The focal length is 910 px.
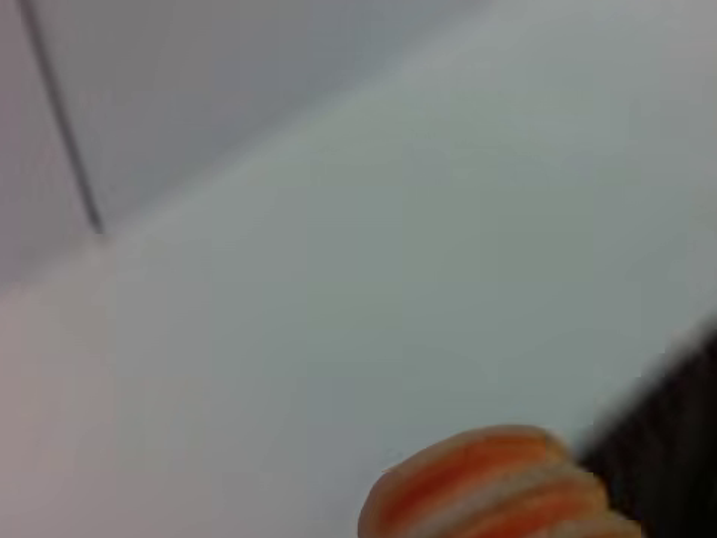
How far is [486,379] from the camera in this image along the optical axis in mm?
394

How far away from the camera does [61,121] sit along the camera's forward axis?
40.1cm

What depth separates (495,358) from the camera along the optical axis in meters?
0.403

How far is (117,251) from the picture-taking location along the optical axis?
0.457 metres

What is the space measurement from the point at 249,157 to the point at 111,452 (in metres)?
0.181

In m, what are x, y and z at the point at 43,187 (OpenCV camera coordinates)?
(-0.139, -0.036, 0.410)

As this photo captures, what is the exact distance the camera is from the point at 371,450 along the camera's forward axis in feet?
1.215

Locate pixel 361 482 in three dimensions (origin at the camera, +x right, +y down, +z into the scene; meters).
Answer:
(0.001, 0.085, 0.361)

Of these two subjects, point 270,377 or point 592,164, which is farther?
point 592,164

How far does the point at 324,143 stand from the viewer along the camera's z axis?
51.2 centimetres

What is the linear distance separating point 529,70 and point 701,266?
7.06 inches

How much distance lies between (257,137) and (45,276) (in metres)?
0.131

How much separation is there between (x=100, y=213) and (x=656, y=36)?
36.8 centimetres

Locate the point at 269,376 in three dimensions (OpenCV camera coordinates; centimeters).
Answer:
(-3.9, 4.7, 40.3)

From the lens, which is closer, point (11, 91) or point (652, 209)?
point (11, 91)

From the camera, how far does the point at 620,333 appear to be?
0.412 m

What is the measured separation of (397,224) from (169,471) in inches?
6.68

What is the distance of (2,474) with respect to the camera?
1.233ft

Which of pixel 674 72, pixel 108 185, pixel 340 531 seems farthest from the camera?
pixel 674 72

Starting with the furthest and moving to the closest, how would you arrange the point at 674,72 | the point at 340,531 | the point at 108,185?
the point at 674,72
the point at 108,185
the point at 340,531

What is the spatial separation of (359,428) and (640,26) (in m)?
0.359

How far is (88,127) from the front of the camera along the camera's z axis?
41.2 centimetres
